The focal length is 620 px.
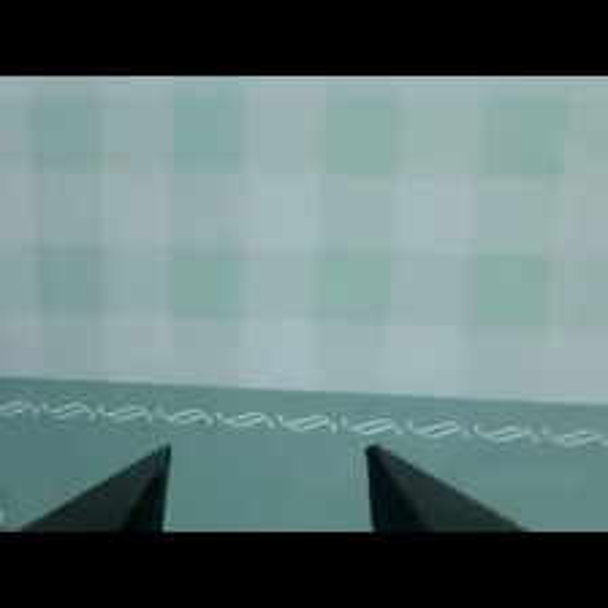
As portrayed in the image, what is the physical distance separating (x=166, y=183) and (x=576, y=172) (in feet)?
0.714

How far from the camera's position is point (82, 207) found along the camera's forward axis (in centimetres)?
35.5

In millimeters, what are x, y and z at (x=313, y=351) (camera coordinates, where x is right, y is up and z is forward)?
(28, -8, 355)

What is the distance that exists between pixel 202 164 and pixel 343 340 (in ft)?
0.413

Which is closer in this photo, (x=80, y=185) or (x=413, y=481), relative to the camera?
(x=413, y=481)

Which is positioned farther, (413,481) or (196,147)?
(196,147)

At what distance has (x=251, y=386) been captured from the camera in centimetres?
36.6

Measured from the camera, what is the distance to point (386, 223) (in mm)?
338

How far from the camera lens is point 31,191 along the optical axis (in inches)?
14.02

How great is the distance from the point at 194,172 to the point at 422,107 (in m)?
0.126

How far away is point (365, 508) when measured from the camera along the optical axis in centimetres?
37.0

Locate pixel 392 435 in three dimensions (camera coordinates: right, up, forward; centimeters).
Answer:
(7.5, -5.7, 36.2)

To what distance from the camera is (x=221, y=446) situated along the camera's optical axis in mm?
376

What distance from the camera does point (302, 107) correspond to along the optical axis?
13.10 inches

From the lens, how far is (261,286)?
13.84 inches

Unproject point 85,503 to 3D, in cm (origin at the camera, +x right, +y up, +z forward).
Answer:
(-4.2, -3.9, 14.6)

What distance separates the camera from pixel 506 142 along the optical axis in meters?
0.326

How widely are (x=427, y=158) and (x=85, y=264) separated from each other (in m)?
0.200

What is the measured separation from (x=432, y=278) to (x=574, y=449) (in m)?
0.126

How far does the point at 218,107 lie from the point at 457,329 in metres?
0.178
